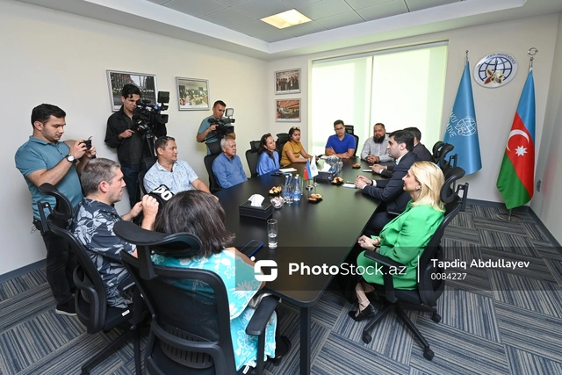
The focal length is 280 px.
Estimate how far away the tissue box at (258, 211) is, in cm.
194.1
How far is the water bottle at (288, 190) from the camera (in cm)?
228.7
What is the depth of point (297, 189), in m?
2.35
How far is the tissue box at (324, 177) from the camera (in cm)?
300.6
